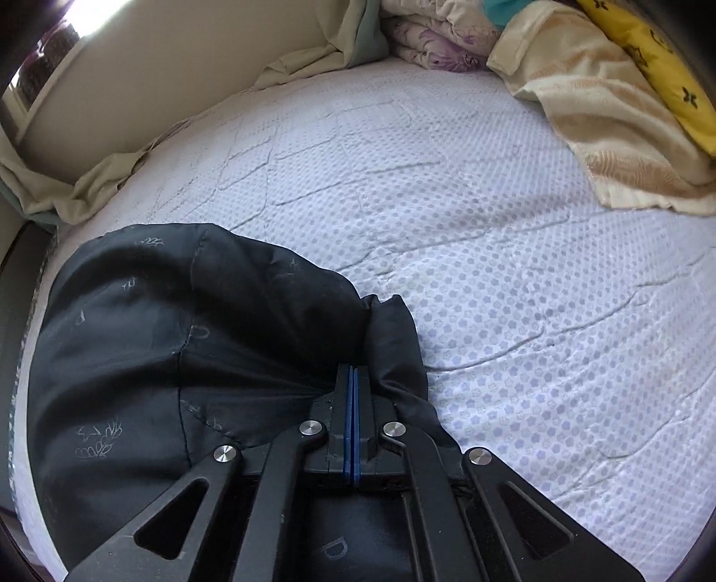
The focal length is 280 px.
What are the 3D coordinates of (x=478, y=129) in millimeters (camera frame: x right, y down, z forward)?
(111, -159, 192)

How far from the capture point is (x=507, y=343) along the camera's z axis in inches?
4.41

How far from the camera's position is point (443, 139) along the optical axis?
7.56 inches

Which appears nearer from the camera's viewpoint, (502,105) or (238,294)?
(238,294)

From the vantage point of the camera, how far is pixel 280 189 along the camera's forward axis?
0.210m

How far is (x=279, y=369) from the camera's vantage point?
0.114 m

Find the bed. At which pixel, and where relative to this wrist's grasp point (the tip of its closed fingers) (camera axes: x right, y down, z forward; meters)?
(492, 251), offset (0.074, -0.066, 0.006)

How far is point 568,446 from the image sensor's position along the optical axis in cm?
8.1

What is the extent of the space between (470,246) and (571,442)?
11.3 cm

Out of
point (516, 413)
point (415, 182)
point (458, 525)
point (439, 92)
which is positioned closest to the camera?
point (458, 525)

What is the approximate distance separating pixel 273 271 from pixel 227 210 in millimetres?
150

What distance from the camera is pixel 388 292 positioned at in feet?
0.456

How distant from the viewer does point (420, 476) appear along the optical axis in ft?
0.191

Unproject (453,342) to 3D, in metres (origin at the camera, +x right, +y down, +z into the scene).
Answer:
(0.045, 0.017, 0.119)

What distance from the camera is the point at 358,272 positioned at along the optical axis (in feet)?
0.491

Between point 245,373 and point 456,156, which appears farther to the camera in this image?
point 456,156

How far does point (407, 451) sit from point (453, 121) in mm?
265

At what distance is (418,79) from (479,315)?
14.43 inches
